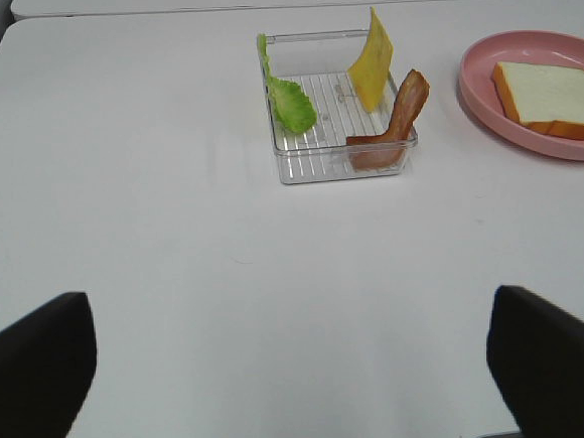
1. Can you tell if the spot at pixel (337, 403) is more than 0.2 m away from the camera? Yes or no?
yes
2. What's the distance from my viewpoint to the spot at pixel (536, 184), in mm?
That's 484 mm.
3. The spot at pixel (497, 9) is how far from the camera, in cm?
68.4 cm from the camera.
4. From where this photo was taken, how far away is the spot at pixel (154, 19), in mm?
Around 655 mm.
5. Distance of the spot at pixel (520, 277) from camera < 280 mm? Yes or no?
no
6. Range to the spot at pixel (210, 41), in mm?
Maybe 627 mm.
